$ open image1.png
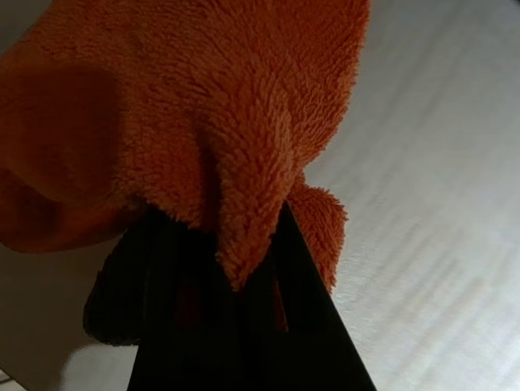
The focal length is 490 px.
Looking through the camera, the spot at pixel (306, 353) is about 81 mm away.
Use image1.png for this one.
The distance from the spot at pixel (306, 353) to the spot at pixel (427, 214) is 228 mm.
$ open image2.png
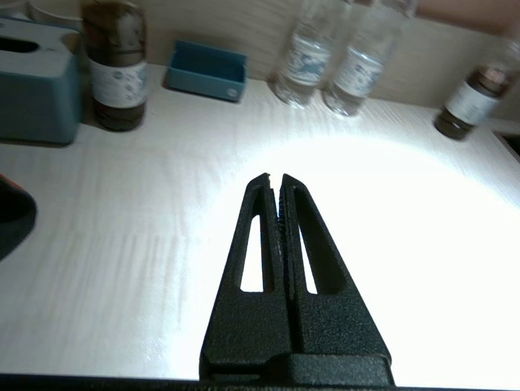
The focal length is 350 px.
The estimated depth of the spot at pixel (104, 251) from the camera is 321 mm.
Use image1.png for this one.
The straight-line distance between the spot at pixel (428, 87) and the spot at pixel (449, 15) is 46 mm.
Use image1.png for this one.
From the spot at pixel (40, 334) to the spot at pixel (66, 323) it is 14 mm.
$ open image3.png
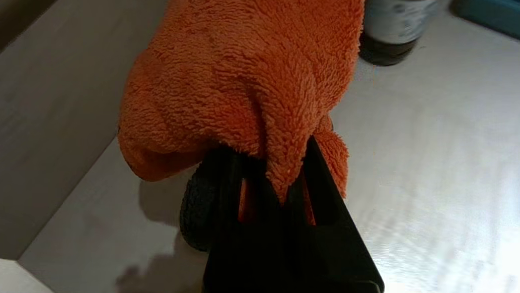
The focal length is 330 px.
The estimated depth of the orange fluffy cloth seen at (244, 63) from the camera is 98 mm.
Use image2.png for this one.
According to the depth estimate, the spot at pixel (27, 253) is 301 mm from the camera.
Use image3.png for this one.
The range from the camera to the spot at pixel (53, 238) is 301 mm.
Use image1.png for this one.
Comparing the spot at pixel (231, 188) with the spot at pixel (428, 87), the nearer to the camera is the spot at pixel (231, 188).
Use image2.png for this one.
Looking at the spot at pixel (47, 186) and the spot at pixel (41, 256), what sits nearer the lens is the spot at pixel (41, 256).
